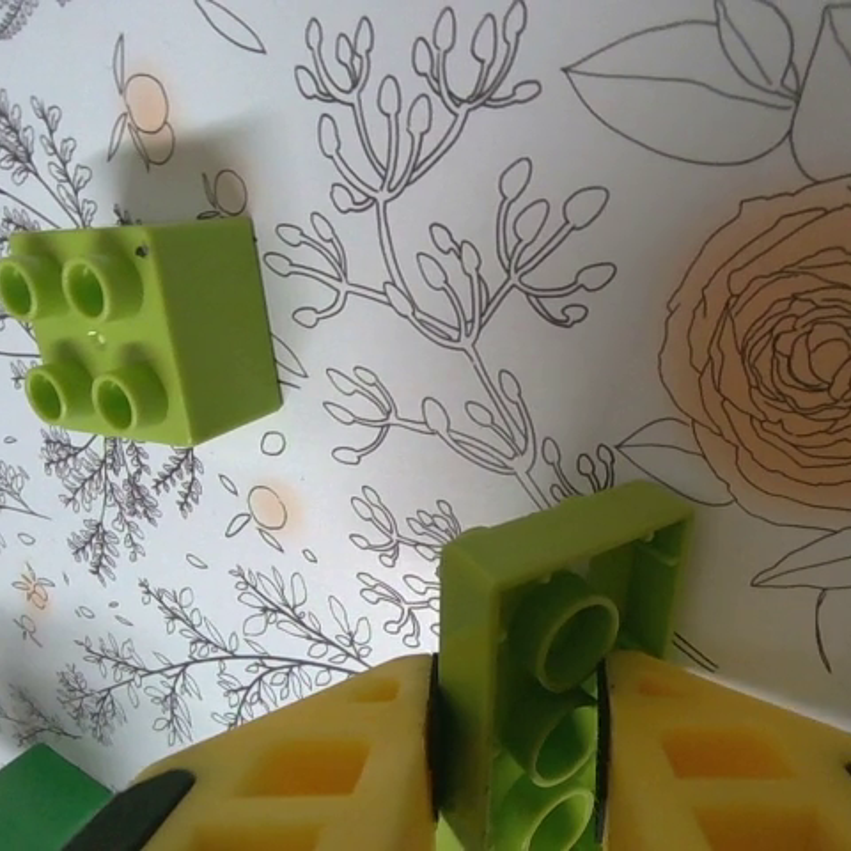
Prompt: Which side should I shove the dark green brick at (25,798) from, right or left, so it slides out of the frame across the more distant side edge?
Response: left

Prompt: Would a hand coming straight in from the right edge of the frame pass the dark green brick at (25,798)'s horizontal position before reaching the lime-green lego brick at (548,603)'s?
Response: no

Prompt: With one ping from a sonar on the camera, would it pick up the echo off the dark green brick at (25,798) before the one off the lime-green lego brick at (548,603)?
Response: no

Prompt: Compared with the dark green brick at (25,798), does the lime-green lego brick at (548,603) have more room between it and the photo's top edge?
Response: no

Prompt: If your eyes travel up the frame, which of the dark green brick at (25,798) or the lime-green lego brick at (548,603) is the final one they meet?
Response: the lime-green lego brick

